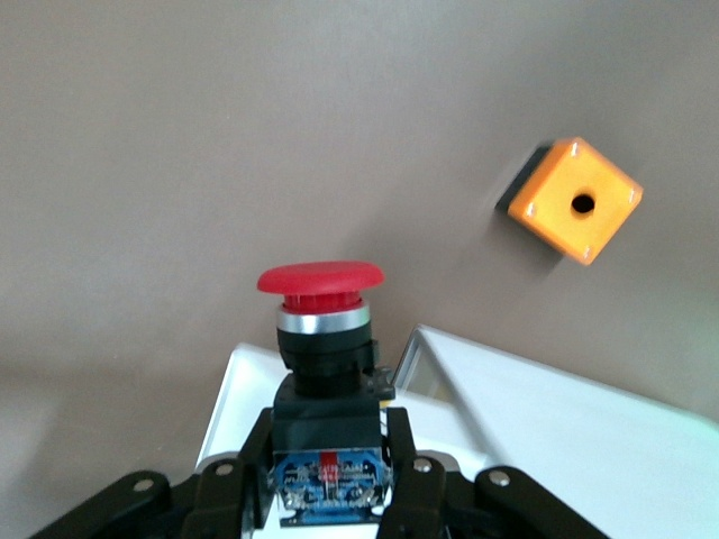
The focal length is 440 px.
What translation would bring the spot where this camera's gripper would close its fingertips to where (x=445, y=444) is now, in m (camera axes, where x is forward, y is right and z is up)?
(0.085, 0.059, -0.040)

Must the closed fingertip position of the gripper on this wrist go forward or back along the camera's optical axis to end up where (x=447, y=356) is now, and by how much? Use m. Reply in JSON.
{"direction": "forward", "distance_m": 0.201}

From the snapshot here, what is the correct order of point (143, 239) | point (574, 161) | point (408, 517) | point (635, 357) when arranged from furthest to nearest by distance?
point (635, 357) → point (143, 239) → point (574, 161) → point (408, 517)

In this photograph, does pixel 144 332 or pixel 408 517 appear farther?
pixel 144 332

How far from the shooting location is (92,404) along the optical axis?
436mm

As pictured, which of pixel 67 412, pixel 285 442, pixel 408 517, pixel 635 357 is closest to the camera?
pixel 408 517

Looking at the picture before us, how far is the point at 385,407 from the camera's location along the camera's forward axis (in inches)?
6.08

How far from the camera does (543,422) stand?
0.965 ft

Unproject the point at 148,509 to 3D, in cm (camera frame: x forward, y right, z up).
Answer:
(10.2, -5.0, -5.6)

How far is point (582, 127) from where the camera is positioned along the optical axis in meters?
0.403

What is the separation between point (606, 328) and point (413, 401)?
276mm

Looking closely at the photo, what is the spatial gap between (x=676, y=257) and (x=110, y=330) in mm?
572

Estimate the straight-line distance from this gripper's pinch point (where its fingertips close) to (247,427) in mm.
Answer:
125

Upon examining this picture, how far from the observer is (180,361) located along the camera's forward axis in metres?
0.431

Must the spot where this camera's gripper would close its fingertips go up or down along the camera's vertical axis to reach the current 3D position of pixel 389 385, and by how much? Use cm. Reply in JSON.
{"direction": "up", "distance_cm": 2.3}

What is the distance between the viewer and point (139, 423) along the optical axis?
0.445 metres

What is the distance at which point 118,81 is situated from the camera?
367 mm

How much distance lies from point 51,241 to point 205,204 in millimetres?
146

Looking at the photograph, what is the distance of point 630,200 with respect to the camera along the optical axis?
0.360 meters

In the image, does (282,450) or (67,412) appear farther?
(67,412)

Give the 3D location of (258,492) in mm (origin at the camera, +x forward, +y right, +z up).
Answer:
(123, -29, -63)

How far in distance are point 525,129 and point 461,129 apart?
0.198ft

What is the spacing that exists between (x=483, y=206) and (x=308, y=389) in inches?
12.80

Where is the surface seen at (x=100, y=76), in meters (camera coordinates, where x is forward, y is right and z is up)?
(0.365, -0.222, 0.165)

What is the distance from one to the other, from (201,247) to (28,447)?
28.2cm

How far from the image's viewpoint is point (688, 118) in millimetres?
408
